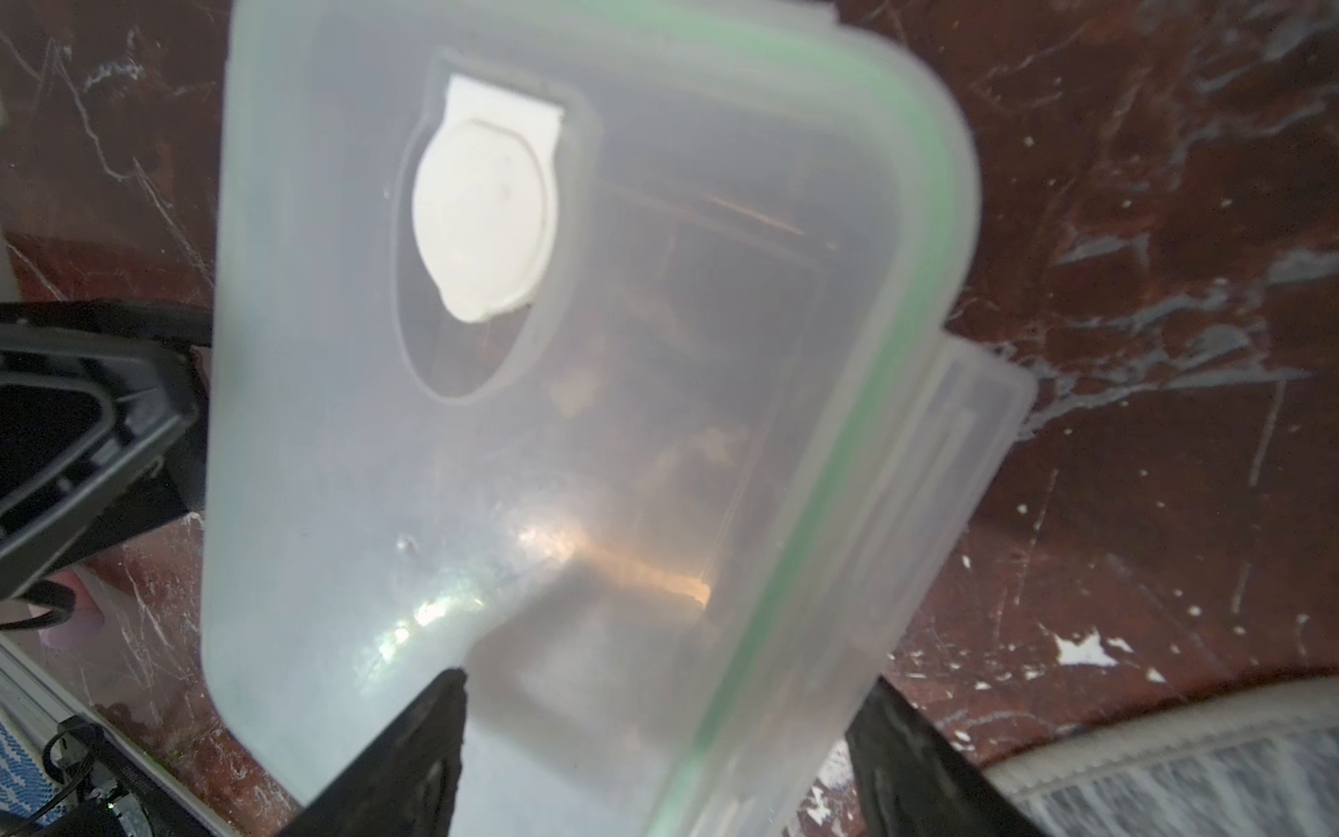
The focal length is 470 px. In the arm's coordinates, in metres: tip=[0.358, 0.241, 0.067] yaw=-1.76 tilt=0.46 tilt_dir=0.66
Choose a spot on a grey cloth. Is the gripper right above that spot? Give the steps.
Grey cloth: at (1178, 754)
Where the gripper would land: (724, 557)
Error right in the image ≈ 0.113 m
Error up in the image ≈ -0.025 m
Image right, in the arm's axes = (cos(yaw), sin(yaw)) = (cos(-1.76), sin(-1.76)) = (-0.188, -0.982)
Image up, in the arm's axes = (-sin(yaw), cos(yaw)) = (0.982, -0.188)
Move = error right × image right + error up × image up = 0.113 × (-0.188, -0.982) + (-0.025) × (0.982, -0.188) = (-0.046, -0.106) m
New position = tip + move = (0.358, 0.241) + (-0.046, -0.106) = (0.312, 0.135) m
Distance to move = √((-0.046)² + (-0.106)²) = 0.116 m
Lined up (within 0.02 m)? 0.116 ≥ 0.02, so no
